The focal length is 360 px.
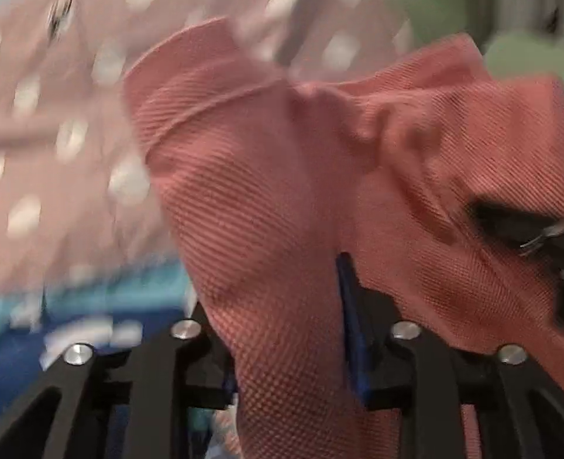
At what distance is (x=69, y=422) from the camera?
51 millimetres

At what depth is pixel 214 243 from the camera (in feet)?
0.268

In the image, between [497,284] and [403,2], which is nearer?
[497,284]

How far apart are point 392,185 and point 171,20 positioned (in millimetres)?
707

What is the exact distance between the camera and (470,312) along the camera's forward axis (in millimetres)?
140

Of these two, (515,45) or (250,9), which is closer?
(250,9)

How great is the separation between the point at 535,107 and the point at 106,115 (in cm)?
68.3

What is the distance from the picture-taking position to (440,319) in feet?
0.470

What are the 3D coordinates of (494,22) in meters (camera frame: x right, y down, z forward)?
(0.725, -0.668, 0.912)

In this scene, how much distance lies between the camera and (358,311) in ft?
0.302

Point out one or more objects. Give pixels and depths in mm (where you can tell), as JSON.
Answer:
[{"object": "pink waffle-knit garment", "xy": [291, 179]}, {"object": "pink polka-dot cover", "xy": [27, 150], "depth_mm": 562}]

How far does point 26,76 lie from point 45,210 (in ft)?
1.118

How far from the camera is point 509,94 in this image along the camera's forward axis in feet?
0.435

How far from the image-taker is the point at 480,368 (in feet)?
0.236

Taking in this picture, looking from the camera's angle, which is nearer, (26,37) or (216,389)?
(216,389)

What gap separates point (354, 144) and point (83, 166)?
548 millimetres

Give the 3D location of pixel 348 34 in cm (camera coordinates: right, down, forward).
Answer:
(15.3, -44.0, 72.8)

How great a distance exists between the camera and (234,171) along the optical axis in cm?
8.3
